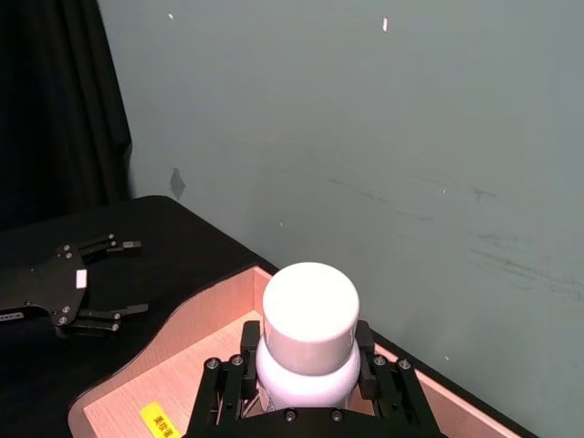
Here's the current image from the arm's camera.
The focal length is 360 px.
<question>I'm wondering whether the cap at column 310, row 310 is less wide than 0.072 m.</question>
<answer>Yes.</answer>
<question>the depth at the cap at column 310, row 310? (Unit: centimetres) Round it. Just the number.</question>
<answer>12</answer>
